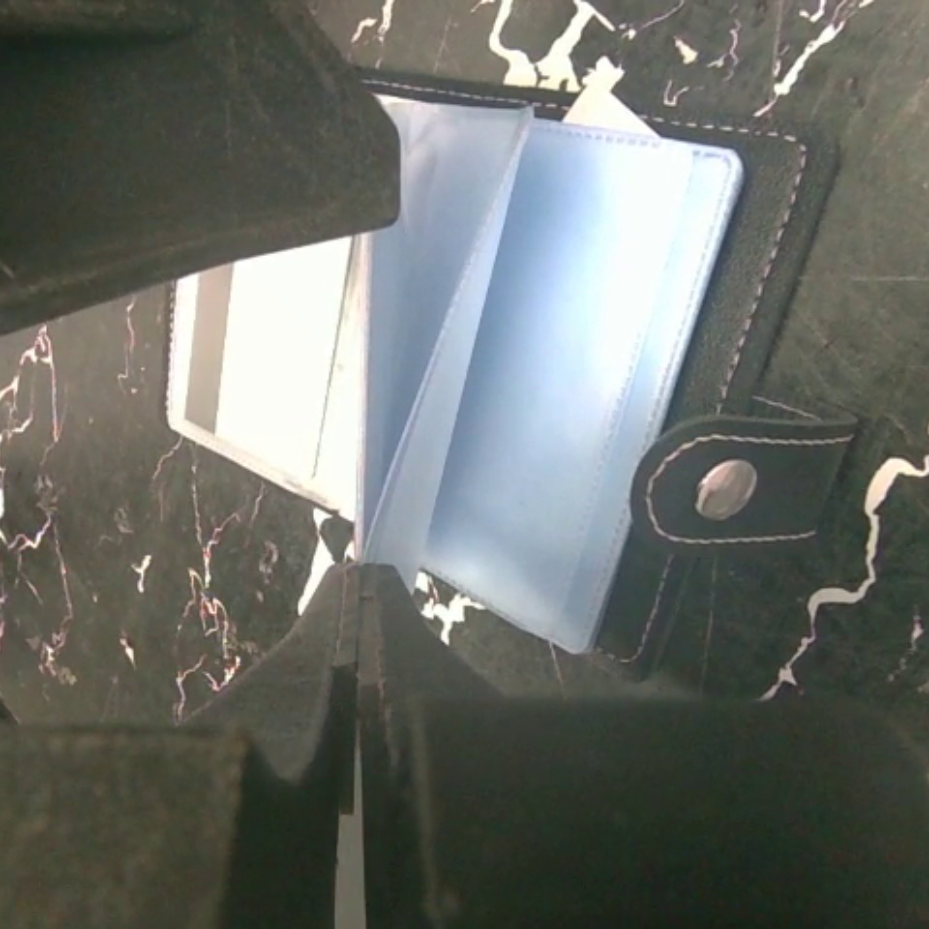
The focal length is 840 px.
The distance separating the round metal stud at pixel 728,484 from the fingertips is 0.063 m.
